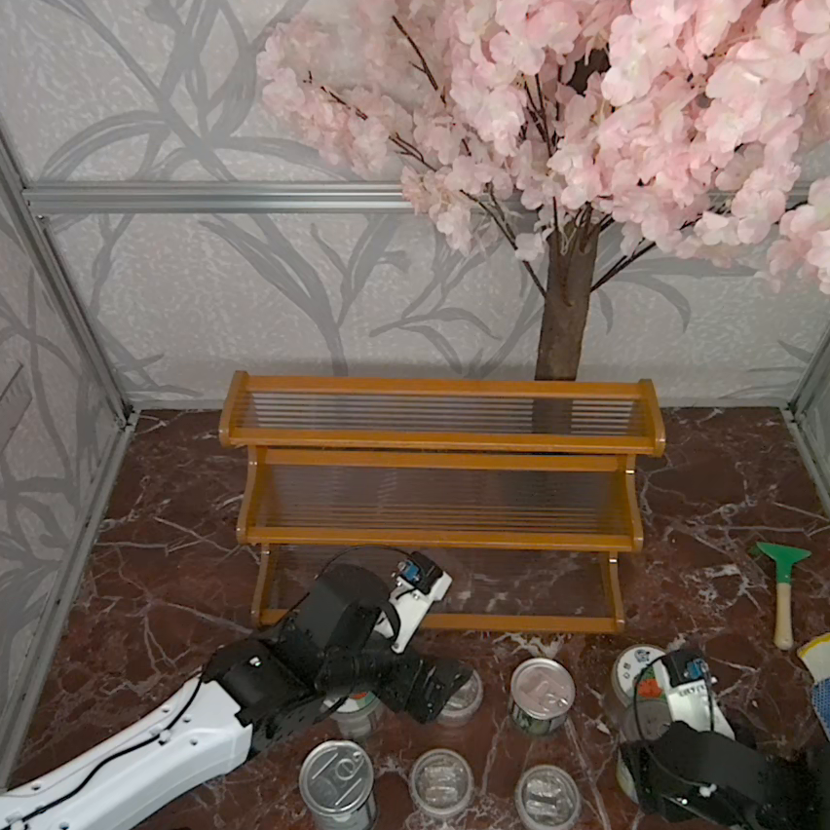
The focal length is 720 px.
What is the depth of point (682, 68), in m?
0.464
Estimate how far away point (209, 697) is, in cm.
54.4
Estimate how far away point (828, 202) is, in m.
0.507
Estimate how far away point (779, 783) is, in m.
0.541
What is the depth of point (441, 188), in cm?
77.8
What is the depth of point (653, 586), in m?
1.017
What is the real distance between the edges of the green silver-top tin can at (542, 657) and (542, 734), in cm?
8.7
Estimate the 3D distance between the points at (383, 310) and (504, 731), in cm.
64.7
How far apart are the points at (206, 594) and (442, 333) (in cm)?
54.4
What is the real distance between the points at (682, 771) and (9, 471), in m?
0.903
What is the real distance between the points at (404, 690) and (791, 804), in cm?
33.5
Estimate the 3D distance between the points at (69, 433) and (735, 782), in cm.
103.9
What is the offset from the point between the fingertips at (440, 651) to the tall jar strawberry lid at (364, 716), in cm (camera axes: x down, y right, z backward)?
8.4, -8.7, -3.4
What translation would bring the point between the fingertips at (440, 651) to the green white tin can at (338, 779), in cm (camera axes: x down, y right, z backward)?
11.8, -10.6, 5.5
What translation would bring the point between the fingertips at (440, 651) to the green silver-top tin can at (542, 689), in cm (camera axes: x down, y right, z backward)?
6.2, 12.2, -6.4
